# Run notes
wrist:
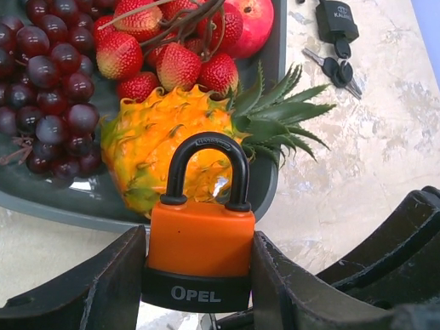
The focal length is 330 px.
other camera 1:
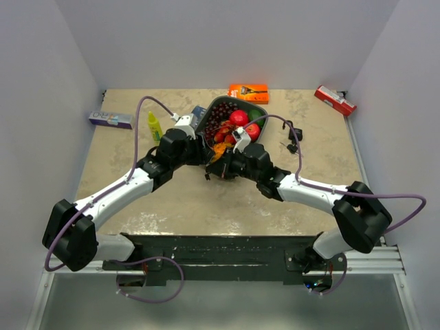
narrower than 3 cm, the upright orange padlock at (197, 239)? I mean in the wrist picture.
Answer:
no
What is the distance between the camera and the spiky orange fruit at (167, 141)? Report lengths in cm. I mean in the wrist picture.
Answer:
~22.0 cm
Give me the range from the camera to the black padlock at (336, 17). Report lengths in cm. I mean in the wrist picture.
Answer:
~43.8 cm
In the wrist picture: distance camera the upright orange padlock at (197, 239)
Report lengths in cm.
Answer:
~12.9 cm
